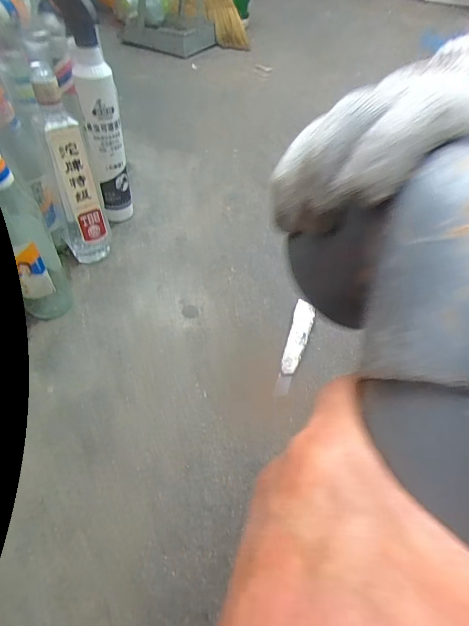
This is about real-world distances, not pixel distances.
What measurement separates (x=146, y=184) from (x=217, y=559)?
0.723 meters

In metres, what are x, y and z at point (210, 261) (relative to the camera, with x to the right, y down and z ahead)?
(-0.043, -0.092, 0.686)

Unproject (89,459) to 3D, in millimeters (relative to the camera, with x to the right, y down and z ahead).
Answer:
(-168, 170, 445)

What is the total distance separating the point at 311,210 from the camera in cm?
17.1

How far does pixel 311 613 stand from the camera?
3.68 inches

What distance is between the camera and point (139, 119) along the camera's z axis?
102.6 centimetres

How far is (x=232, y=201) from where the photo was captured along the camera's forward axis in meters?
0.815

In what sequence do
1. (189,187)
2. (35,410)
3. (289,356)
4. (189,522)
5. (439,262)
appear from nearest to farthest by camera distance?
(439,262), (189,522), (35,410), (289,356), (189,187)

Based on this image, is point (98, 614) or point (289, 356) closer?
point (98, 614)

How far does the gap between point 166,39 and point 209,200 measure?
1.105 meters

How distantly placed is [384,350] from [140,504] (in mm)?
380

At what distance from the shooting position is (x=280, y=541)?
0.111m

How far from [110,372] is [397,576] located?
47.9cm

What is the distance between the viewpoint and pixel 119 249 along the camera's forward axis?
0.686m

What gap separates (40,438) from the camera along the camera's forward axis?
459mm

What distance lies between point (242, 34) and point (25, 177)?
1.533 metres

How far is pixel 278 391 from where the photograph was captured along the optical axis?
20.52 inches

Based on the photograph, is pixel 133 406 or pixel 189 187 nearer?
pixel 133 406

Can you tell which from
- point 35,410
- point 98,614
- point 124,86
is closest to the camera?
point 98,614

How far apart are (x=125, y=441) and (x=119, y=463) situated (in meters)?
0.027

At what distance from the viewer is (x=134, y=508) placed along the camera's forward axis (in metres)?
0.416

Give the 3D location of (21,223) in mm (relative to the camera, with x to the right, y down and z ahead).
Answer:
(-278, -116, 500)

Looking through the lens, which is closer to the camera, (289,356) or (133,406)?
(133,406)
